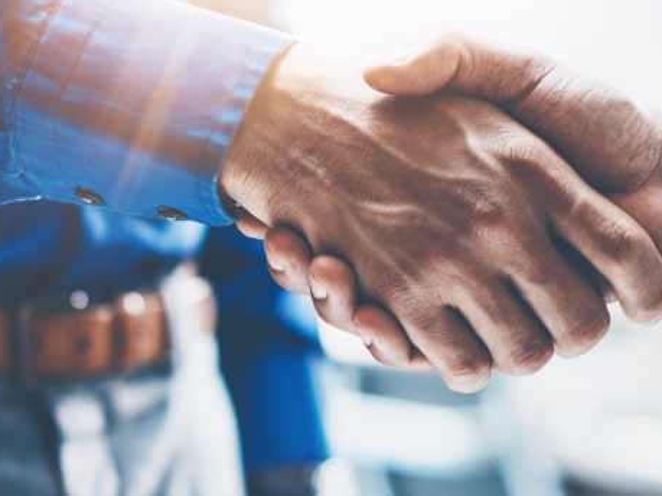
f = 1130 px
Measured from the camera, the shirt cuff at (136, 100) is 0.38 m away.
